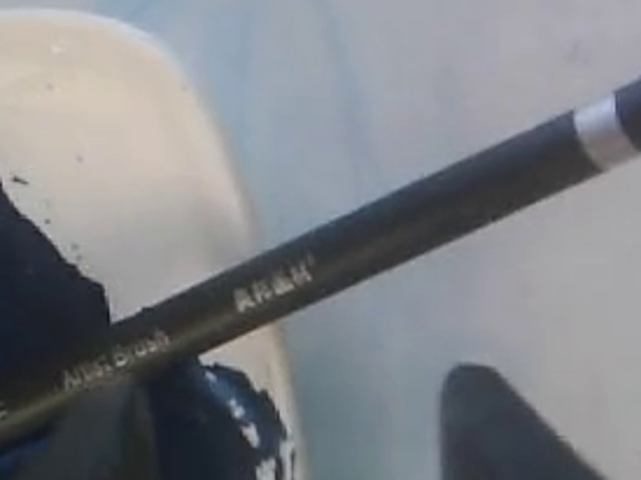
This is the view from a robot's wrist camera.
Operator: How far is the spot at (334, 29) from where the picture was taken?
Robot: 8.4 in
Operator: Find the distance between the spot at (376, 350) and the camera.
Robot: 8.5 in
Operator: Which is at a greater distance from the camera, the spot at (66, 264) or the spot at (618, 343)?
Robot: the spot at (66, 264)
Operator: Report the depth value at the spot at (418, 415).
Robot: 8.4 in
Operator: What is the depth value of the spot at (495, 355)?
Robot: 8.1 in
Operator: Tell me how far into the scene the spot at (322, 478) sits, measured from the camera.
Robot: 8.7 in
